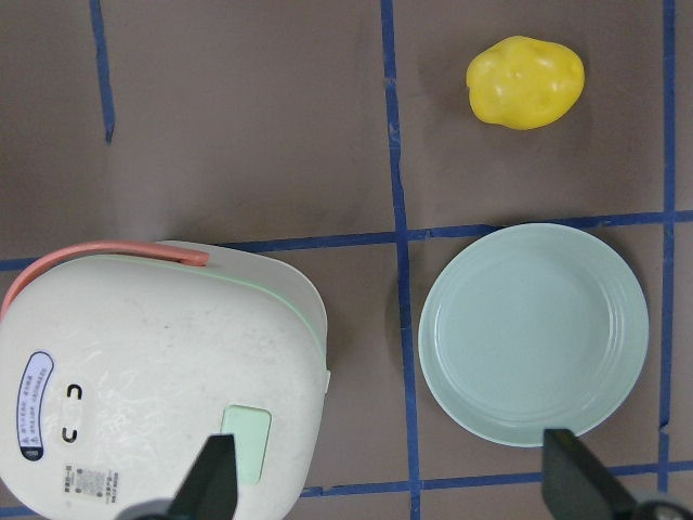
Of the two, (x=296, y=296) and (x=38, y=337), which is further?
(x=296, y=296)

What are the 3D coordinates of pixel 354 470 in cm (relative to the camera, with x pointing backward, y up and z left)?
(-47.7, -20.0, -0.6)

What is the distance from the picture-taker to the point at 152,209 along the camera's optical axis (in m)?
0.45

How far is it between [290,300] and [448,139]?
0.22 m

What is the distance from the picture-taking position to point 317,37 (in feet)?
1.40

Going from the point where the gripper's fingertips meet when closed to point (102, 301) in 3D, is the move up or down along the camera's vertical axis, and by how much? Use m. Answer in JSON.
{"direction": "up", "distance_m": 0.035}

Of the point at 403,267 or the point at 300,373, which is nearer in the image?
the point at 300,373

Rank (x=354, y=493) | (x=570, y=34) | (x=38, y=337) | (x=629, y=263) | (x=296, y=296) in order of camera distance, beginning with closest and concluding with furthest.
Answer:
(x=38, y=337) → (x=296, y=296) → (x=570, y=34) → (x=629, y=263) → (x=354, y=493)

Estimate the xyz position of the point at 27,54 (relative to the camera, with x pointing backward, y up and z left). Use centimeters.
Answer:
(-42.8, 17.6, 27.5)

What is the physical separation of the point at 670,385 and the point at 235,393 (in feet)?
1.35

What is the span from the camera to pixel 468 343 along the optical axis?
0.45 meters

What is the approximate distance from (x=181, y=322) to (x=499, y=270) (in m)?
0.28

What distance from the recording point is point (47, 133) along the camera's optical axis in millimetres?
437

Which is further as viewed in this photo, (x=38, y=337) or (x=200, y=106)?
(x=200, y=106)

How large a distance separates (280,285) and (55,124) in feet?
0.89

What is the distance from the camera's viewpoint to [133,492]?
0.28 meters

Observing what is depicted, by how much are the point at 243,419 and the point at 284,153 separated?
0.24 meters

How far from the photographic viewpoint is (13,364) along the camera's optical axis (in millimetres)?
272

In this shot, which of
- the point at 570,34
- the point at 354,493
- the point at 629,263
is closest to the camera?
the point at 570,34

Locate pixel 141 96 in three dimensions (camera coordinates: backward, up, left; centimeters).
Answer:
(-43.2, 14.0, 17.8)

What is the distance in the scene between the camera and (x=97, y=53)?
428mm

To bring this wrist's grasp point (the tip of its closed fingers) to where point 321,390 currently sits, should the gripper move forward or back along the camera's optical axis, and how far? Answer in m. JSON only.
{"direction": "forward", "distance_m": 0.133}

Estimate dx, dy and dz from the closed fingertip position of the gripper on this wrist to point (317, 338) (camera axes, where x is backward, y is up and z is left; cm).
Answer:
(-14.7, 1.0, 3.1)

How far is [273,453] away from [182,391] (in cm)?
6.1

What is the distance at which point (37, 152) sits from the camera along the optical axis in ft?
1.44

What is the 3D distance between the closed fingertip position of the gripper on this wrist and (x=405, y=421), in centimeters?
32.7

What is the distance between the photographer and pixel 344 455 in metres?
0.47
